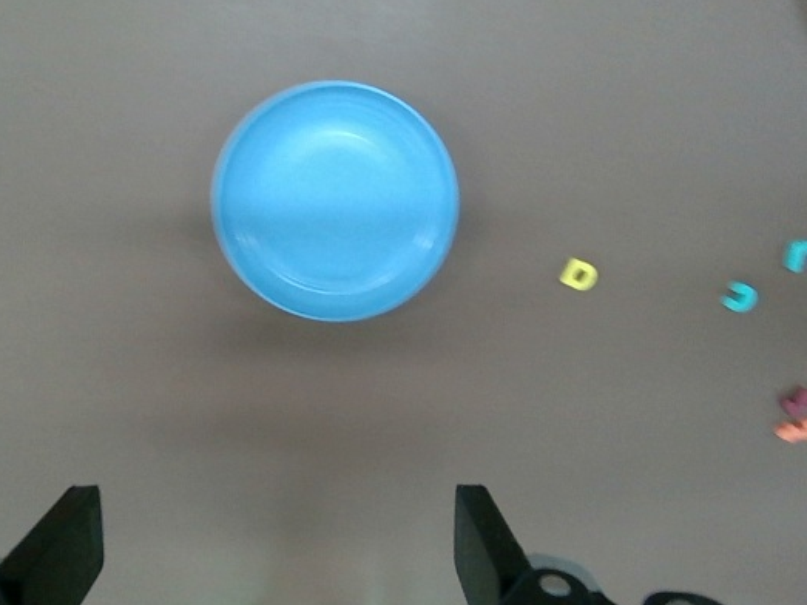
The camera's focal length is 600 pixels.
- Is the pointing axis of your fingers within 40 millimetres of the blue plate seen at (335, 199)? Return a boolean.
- false
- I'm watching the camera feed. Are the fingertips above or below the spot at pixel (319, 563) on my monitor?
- above
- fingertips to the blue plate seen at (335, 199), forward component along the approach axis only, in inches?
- 13.7 inches
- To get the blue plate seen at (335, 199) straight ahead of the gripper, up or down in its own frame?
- up
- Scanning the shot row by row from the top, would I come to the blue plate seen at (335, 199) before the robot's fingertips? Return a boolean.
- true
